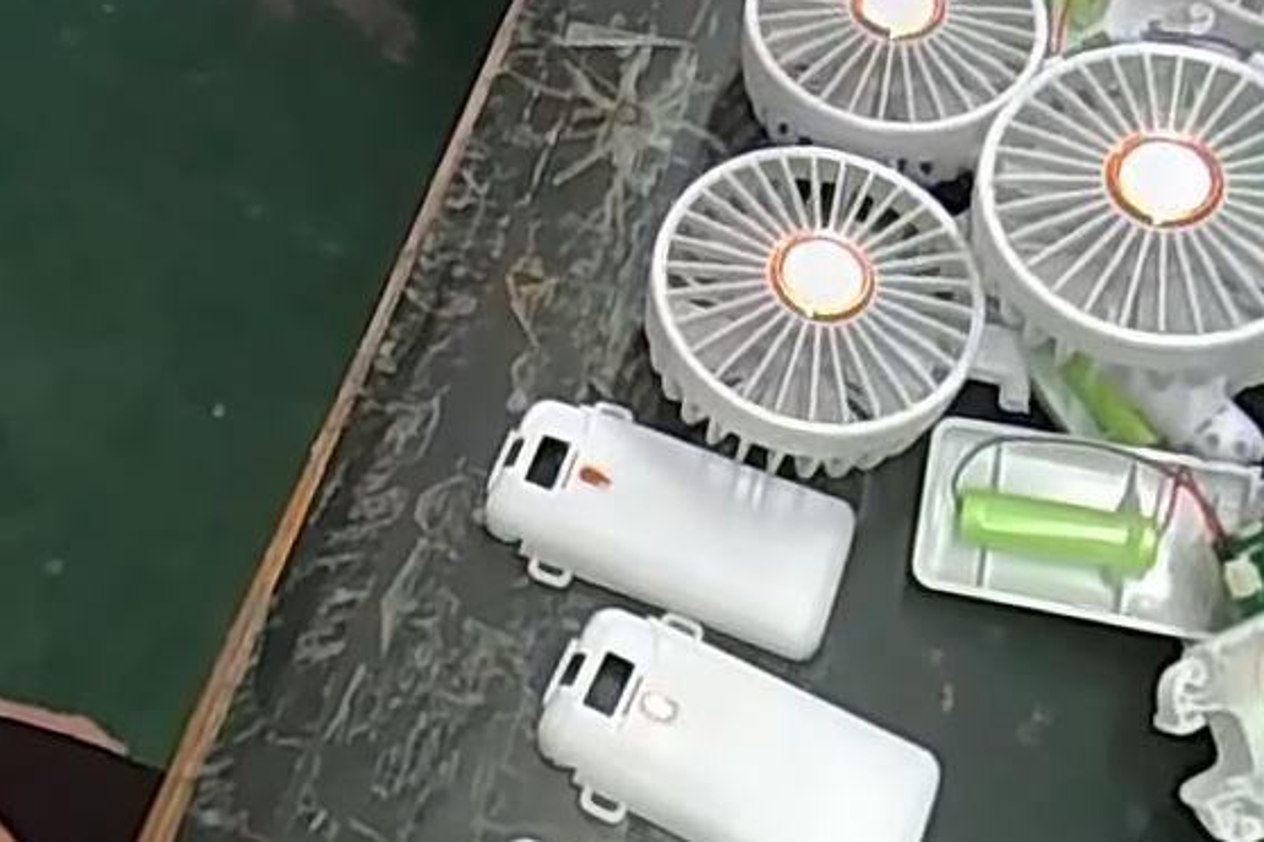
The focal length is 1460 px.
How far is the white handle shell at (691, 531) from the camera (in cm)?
38.8
